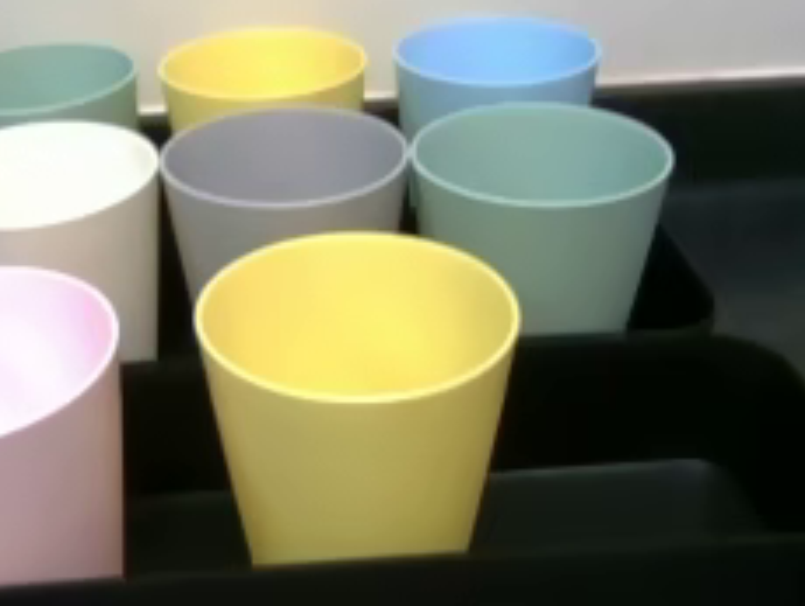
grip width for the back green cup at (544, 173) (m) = 0.07
